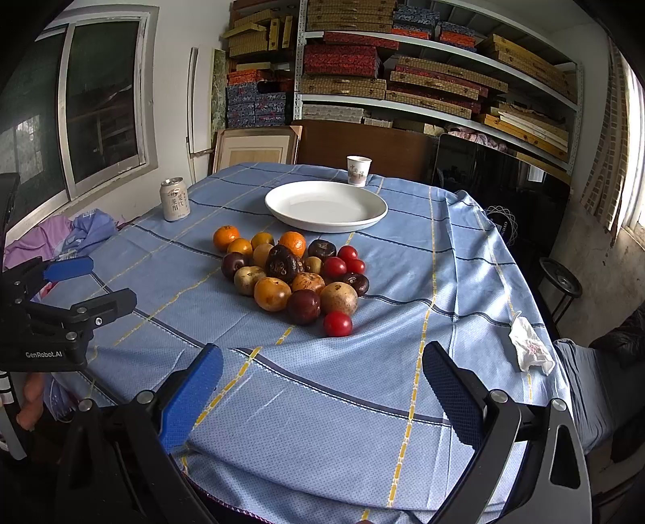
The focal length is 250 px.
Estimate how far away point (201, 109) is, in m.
1.308
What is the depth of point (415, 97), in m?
1.115
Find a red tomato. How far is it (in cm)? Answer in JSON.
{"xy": [337, 324], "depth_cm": 25.7}
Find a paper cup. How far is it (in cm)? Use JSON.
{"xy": [357, 164], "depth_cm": 66.3}
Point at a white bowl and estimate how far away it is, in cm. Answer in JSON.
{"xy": [319, 206], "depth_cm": 55.0}
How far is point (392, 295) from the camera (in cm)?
33.2
